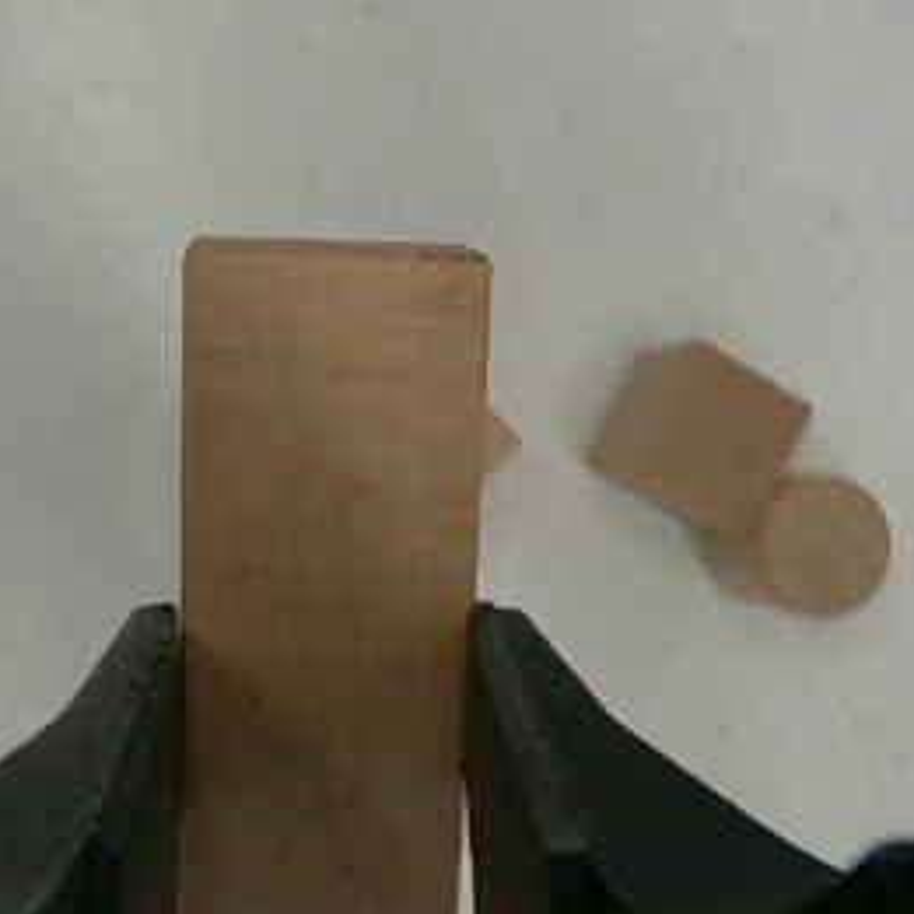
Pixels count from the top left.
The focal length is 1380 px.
**Question:** How wide is the tan cube at [702, 432] where the fingers would close on it? A rough figure will do.
**Answer:** The tan cube at [702, 432] measures 4 cm across.

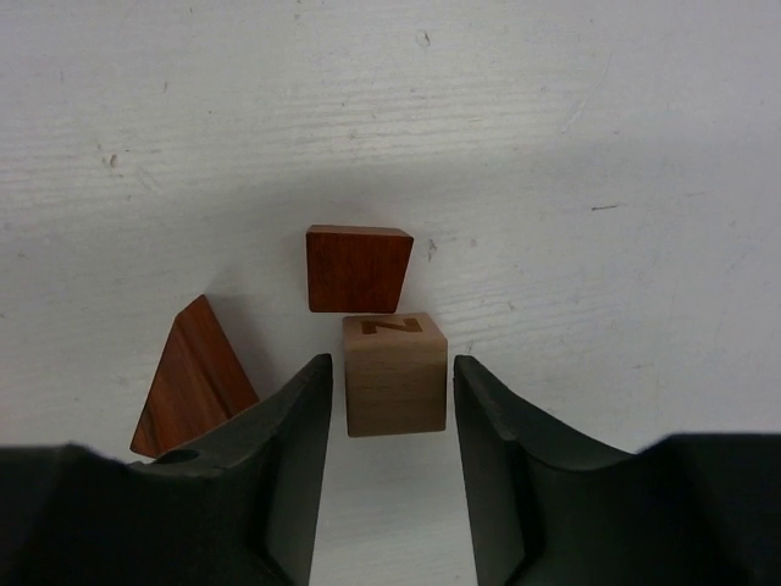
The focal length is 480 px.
**Question:** How wide is the plain cube at [394, 353] where the fingers would close on it? A rough figure will do.
**Answer:** The plain cube at [394, 353] measures 3 cm across.

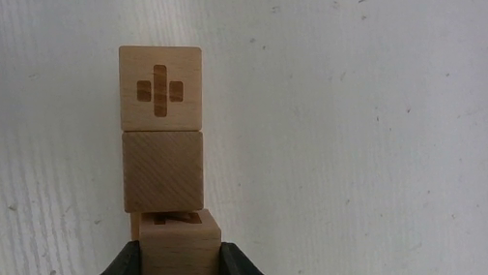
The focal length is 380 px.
**Question:** How wide is the marked block at [158, 76] where the fingers would close on it? A rough figure will do.
**Answer:** The marked block at [158, 76] measures 3 cm across.

